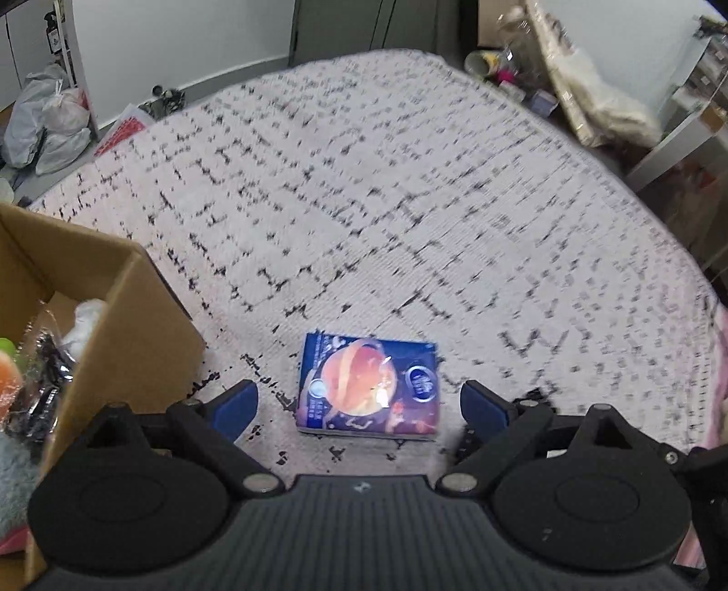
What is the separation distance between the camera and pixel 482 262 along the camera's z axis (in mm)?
236

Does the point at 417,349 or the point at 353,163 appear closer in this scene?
the point at 417,349

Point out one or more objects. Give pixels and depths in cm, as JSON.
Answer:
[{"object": "bed", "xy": [410, 191], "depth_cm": 26.2}, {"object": "blue tissue pack", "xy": [369, 387], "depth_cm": 15.9}, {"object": "open cardboard box", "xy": [132, 328], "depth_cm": 9.8}]

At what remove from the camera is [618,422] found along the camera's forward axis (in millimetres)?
72

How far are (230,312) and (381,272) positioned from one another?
9.8 cm

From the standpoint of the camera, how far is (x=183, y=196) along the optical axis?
0.232 meters

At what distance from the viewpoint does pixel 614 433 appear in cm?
7.0

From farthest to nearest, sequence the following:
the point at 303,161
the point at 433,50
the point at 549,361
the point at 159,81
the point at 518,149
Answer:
the point at 159,81 → the point at 433,50 → the point at 518,149 → the point at 303,161 → the point at 549,361

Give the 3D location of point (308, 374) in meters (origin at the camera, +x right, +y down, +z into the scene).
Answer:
(-0.026, 0.035, 0.163)

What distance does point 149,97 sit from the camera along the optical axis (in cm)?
88.3

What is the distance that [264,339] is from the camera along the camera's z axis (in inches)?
7.40

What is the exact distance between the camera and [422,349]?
0.174 meters

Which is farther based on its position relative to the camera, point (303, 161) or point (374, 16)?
point (374, 16)

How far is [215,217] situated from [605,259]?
1.162ft

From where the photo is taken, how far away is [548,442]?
83 millimetres

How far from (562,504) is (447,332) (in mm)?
157

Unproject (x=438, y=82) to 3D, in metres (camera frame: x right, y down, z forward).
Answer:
(0.110, -0.312, 0.397)

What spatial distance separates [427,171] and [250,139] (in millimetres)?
163
